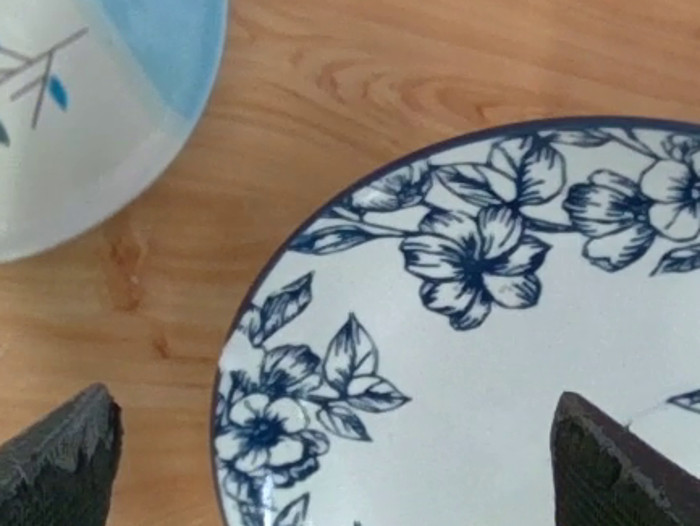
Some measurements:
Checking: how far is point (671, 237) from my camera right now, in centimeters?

23.8

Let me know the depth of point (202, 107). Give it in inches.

15.2

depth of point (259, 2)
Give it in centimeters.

41.7

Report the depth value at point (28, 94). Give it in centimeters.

36.6

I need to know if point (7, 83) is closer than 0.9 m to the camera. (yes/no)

yes

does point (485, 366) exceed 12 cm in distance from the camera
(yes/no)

yes

